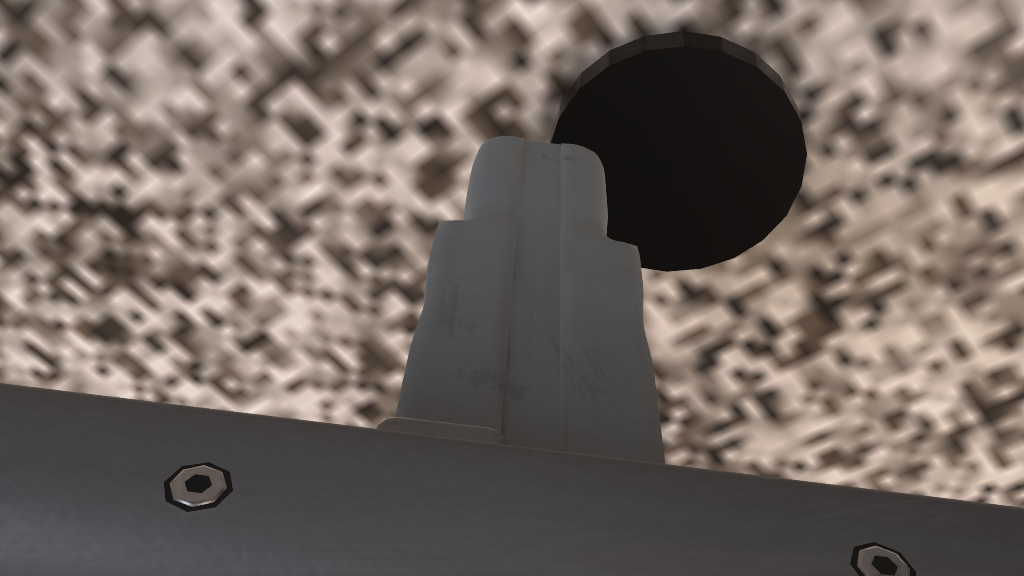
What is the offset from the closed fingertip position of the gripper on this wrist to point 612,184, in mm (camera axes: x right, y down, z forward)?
(19, -8, 57)

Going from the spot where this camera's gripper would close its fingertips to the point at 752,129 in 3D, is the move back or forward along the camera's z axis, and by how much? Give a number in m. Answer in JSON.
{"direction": "forward", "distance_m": 0.045}

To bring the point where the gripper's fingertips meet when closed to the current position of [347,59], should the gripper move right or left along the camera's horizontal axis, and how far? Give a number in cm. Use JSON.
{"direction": "left", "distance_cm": 4.0}

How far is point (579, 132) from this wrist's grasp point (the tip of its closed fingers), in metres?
0.054

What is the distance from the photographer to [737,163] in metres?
0.214

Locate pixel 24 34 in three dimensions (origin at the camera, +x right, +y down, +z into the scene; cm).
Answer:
(-11.0, -5.7, 22.1)

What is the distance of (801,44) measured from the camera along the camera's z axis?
0.205 m

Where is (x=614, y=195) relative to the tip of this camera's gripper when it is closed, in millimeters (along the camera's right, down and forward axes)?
(19, -5, 58)

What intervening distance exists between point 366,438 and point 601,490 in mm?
19

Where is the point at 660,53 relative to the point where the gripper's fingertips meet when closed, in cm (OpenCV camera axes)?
(2.7, -3.2, 3.7)

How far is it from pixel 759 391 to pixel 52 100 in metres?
0.191

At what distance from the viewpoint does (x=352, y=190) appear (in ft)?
0.777

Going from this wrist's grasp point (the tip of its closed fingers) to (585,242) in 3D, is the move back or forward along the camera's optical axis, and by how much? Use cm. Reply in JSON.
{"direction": "back", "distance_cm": 3.3}

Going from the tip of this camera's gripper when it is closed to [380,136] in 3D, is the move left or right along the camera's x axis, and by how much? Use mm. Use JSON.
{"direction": "left", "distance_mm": 34}

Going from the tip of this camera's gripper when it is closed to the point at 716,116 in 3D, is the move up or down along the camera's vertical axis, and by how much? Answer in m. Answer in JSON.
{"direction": "up", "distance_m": 0.021}

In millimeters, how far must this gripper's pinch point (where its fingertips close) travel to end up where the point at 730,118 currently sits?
65

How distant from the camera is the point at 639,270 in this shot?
0.127 m

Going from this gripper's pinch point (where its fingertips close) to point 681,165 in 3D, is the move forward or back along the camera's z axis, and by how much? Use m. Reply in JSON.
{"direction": "forward", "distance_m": 0.052}

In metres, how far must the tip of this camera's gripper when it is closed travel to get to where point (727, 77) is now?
0.063

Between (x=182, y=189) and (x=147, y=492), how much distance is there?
18.5cm
